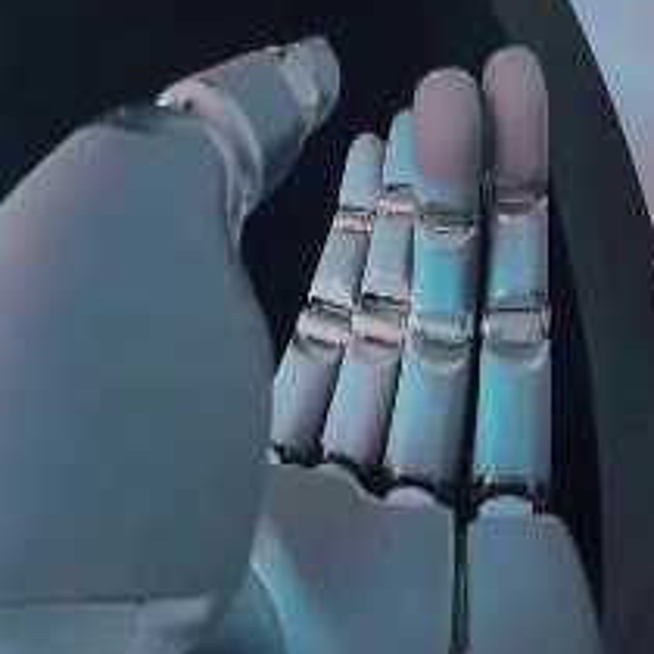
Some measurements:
Pixel (593, 256) sits 0.278 meters from the camera.
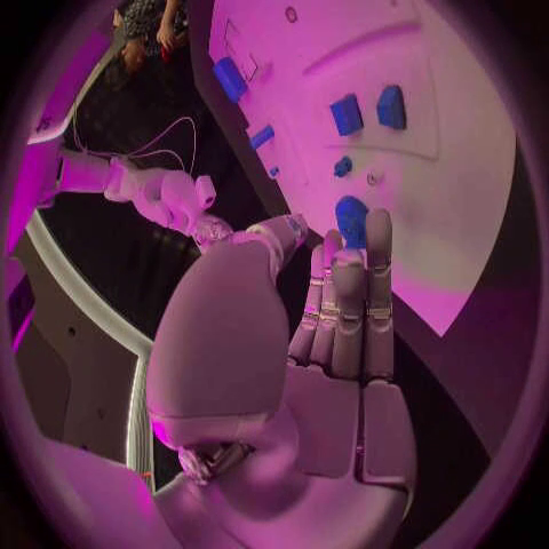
Pixel (398, 261) sits 0.149 meters from the camera.
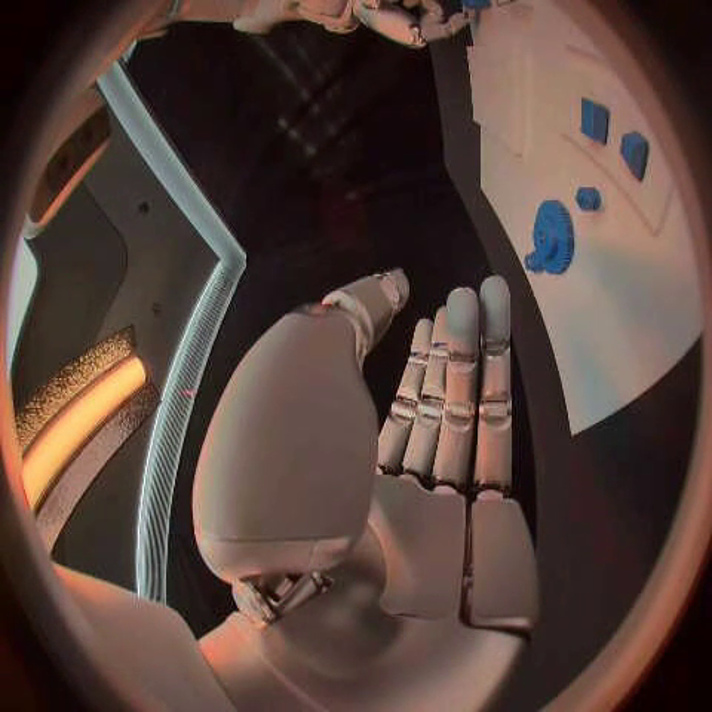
Pixel (533, 422) sits 0.240 meters from the camera.
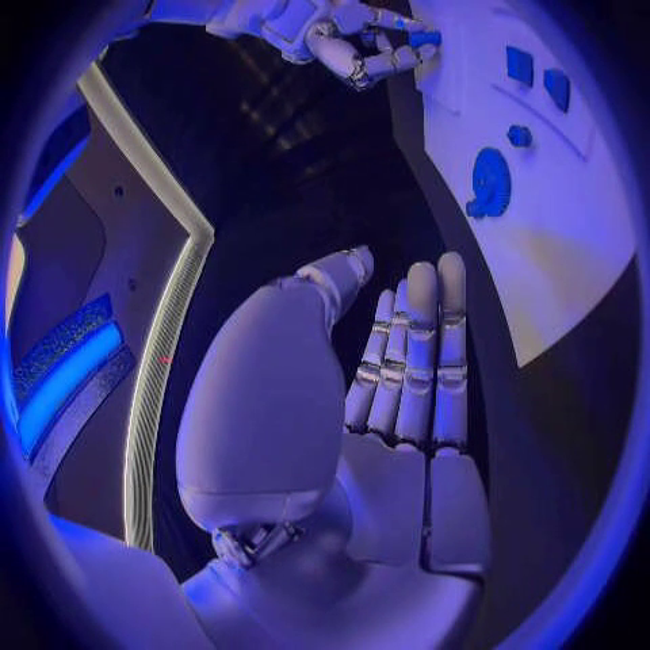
Pixel (172, 237) sits 1.258 meters from the camera.
